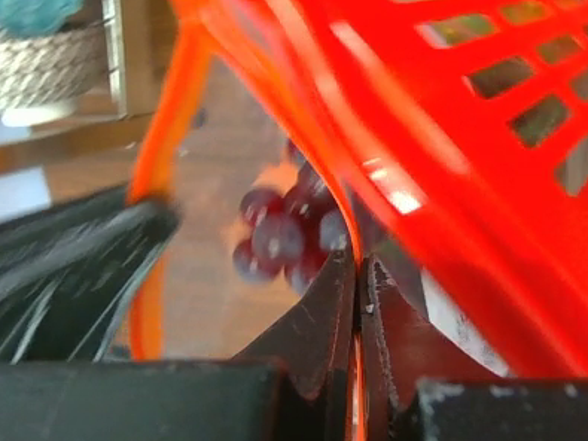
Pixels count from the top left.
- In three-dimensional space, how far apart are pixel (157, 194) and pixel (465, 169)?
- Approx. 8.6 cm
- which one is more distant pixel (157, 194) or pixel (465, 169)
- Pixel (157, 194)
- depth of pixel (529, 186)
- Approx. 12.5 cm
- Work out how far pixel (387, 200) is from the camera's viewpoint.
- Approx. 12.0 cm
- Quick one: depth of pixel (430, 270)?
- Approx. 12.0 cm
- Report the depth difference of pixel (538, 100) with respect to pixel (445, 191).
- Approx. 3.4 cm
